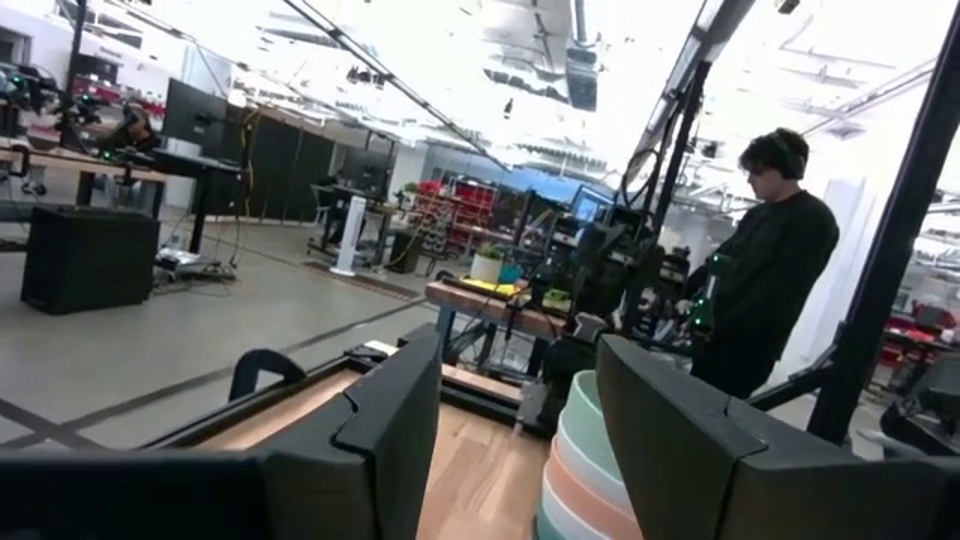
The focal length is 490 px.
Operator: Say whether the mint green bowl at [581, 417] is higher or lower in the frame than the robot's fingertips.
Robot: lower
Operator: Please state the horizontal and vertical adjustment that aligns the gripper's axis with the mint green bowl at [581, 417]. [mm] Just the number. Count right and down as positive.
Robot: (48, 125)
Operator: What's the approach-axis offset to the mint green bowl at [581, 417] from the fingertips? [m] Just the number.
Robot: 0.148
